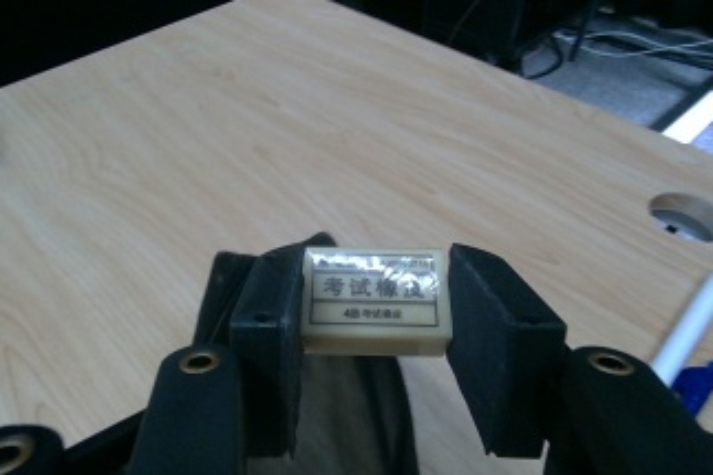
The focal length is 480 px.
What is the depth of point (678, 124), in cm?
134.5
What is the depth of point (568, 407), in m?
0.067
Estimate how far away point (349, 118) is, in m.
0.426
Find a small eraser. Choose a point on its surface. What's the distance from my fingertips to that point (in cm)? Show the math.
Where the fingertips would meet: at (366, 292), depth ≈ 11.2 cm
Small eraser: at (371, 301), depth ≈ 9.4 cm
Forward = object depth − fingertip depth = 9.4 − 11.2 = -1.8 cm
Right of the fingertips ≈ 0.0 cm
Down from the fingertips ≈ 0.1 cm
Straight-line distance = √(forward² + right² + down²) = √((-1.8)² + 0.0² + 0.1²) = 1.8 cm
